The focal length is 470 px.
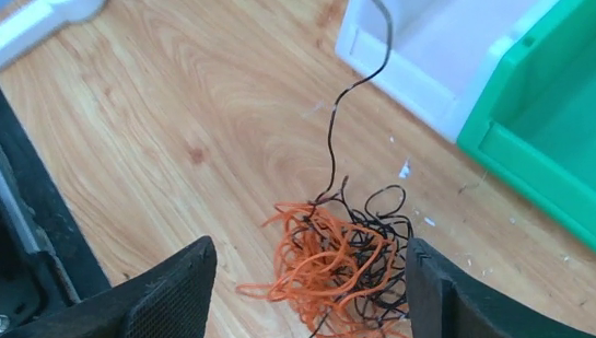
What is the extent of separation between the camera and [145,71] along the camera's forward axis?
45.6 centimetres

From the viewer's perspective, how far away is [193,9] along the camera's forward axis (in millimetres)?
471

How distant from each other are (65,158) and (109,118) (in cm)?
5.4

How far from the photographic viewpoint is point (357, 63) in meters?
0.35

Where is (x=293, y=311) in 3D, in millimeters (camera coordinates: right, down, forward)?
(-3, 97, 319)

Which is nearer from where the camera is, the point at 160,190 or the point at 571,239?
the point at 571,239

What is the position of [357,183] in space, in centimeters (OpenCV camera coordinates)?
(4.4, 1.1, 34.5)

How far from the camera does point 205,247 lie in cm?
13.7

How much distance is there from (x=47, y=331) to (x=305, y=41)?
14.48 inches

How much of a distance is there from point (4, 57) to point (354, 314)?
0.46 meters

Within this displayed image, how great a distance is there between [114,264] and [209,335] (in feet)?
0.34

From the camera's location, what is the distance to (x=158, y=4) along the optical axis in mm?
489

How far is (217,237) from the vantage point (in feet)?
1.19

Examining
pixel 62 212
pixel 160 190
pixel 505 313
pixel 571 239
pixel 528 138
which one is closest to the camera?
pixel 505 313

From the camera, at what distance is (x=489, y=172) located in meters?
0.32

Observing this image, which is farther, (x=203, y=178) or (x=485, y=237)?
(x=203, y=178)

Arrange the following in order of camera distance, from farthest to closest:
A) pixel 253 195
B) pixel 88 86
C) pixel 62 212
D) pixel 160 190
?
pixel 88 86, pixel 62 212, pixel 160 190, pixel 253 195

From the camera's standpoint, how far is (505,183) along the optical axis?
311 millimetres

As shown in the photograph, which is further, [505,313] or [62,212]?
[62,212]

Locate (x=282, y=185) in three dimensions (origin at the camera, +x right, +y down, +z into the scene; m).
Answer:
(-0.011, 0.013, 0.364)

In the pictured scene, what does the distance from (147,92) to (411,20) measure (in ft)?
0.80

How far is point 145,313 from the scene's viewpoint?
92mm

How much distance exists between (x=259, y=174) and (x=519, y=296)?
0.676 ft
